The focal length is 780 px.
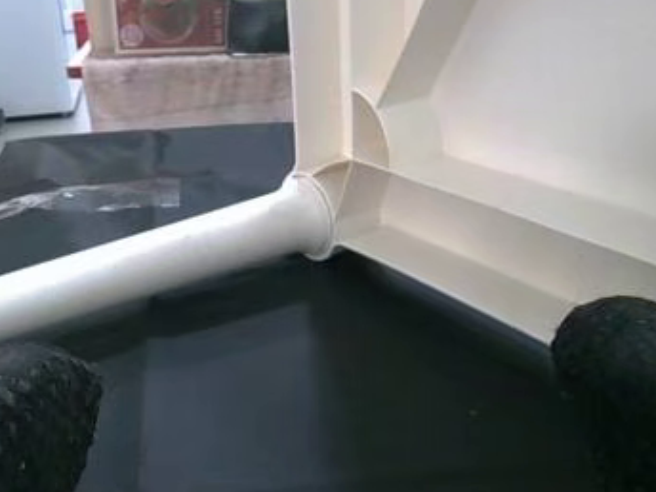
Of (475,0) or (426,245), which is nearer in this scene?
(475,0)

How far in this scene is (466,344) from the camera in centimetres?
36.6

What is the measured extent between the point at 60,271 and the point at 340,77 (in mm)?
177

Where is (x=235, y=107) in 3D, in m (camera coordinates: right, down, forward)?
(-0.144, -0.212, 1.200)

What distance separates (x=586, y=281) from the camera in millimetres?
329

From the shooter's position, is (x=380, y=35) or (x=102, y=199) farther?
(x=102, y=199)

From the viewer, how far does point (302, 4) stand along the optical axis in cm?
41.3

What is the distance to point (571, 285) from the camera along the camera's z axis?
337mm

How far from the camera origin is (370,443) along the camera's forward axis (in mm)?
299

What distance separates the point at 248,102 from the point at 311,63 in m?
0.798

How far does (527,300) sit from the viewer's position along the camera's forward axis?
353 millimetres

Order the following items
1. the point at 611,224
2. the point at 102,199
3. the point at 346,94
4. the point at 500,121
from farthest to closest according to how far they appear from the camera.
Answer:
the point at 102,199, the point at 346,94, the point at 500,121, the point at 611,224

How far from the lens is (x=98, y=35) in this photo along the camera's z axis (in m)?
1.184

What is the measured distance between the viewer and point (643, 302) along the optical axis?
0.096m

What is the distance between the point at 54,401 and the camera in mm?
84

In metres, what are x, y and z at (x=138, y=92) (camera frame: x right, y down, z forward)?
(-0.288, -0.232, 1.168)

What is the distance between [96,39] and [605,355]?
1.208 meters

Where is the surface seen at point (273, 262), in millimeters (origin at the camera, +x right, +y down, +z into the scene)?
(-32, 10, 452)

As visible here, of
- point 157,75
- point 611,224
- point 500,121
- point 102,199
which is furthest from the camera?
point 157,75

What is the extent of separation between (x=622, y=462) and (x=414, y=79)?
0.312 meters

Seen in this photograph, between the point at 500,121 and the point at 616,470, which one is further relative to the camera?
the point at 500,121

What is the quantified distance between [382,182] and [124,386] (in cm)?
16.8

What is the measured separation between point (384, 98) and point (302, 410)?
15.9 centimetres
